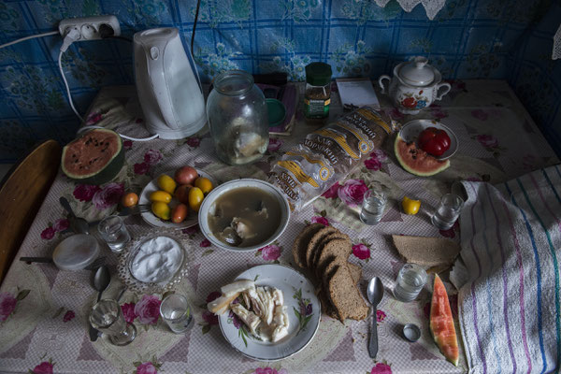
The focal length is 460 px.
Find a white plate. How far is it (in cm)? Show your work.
Pixel: (291, 303)
Endpoints: (252, 358), (300, 274)
Span in the image = sqrt((300 - 252)^2 + (358 - 274)^2) = 97 px
Actual span ≈ 16.8 cm
Depth = focal length * actual span / span in the image = 460 * 16.8 / 97 = 79.7 cm
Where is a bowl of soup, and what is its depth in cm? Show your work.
Pixel: (244, 215)
Endpoints: (198, 222), (289, 208)
Span in the image = sqrt((289 - 198)^2 + (222 - 208)^2) = 92 px
Actual span ≈ 18.9 cm
Depth = focal length * actual span / span in the image = 460 * 18.9 / 92 = 94.5 cm
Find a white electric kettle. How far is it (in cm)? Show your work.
Pixel: (167, 85)
Endpoints: (151, 29), (181, 137)
Span in the image = sqrt((181 - 151)^2 + (137 - 29)^2) = 112 px
Actual span ≈ 25.8 cm
Depth = focal length * actual span / span in the image = 460 * 25.8 / 112 = 106.0 cm
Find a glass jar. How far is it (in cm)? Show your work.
Pixel: (237, 118)
Endpoints: (231, 70), (243, 163)
Span in the image = sqrt((243 - 231)^2 + (163 - 70)^2) = 94 px
Actual span ≈ 20.8 cm
Depth = focal length * actual span / span in the image = 460 * 20.8 / 94 = 101.8 cm
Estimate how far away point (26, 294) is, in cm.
86.2
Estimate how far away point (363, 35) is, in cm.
118.2
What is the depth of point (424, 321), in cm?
81.7
